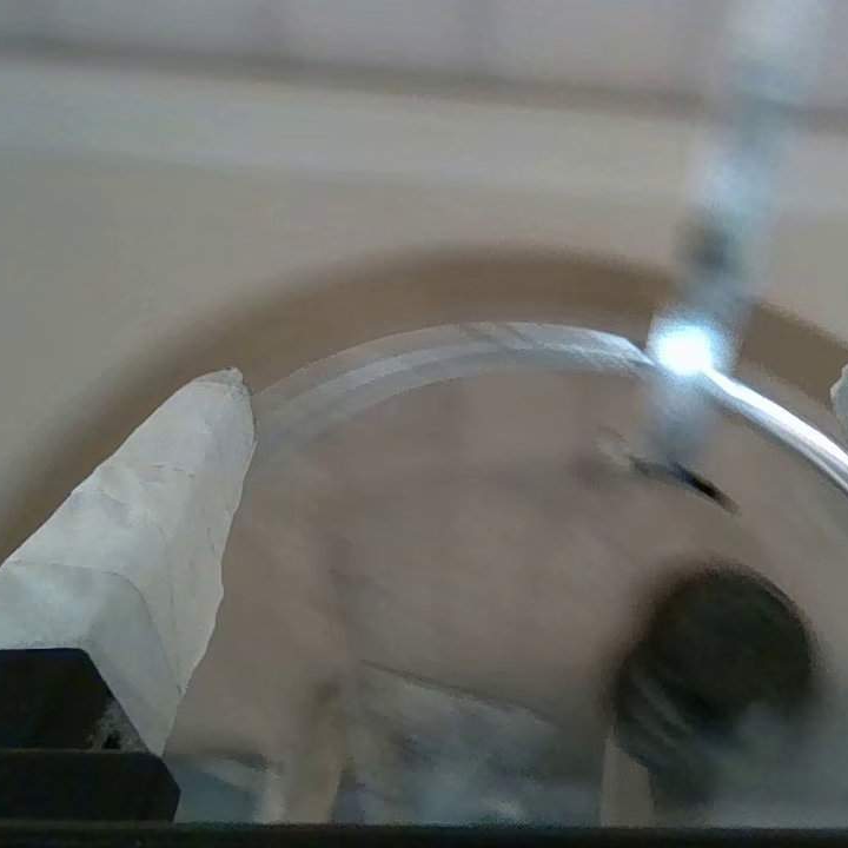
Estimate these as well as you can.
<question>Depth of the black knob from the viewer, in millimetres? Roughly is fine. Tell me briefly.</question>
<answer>The black knob lies at roughly 171 mm from the camera.</answer>
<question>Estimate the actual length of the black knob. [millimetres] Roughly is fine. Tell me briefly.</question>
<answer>The maximum extent of the black knob is roughly 53 mm.</answer>
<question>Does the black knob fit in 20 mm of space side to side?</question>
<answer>no</answer>
